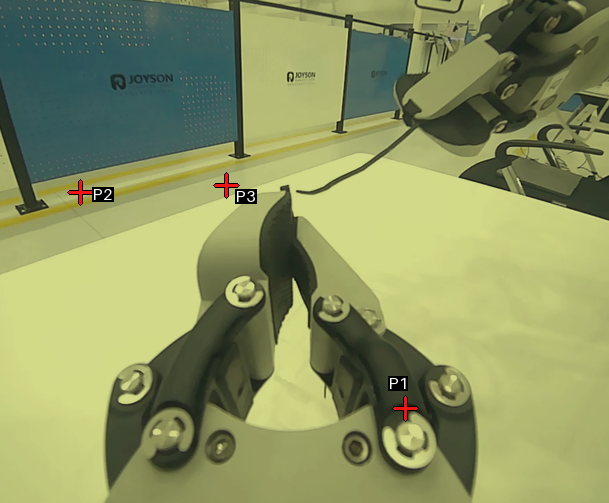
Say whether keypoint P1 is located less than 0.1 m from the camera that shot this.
yes
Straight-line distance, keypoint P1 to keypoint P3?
2.17 m
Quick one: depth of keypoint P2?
1.83 m
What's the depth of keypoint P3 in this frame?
2.12 m
